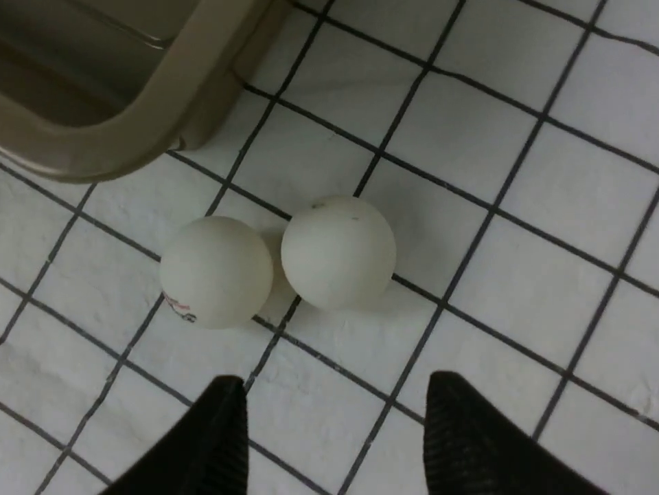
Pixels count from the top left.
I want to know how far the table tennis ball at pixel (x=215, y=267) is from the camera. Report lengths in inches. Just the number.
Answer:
8.1
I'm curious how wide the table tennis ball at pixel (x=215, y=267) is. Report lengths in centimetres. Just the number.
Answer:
3.8
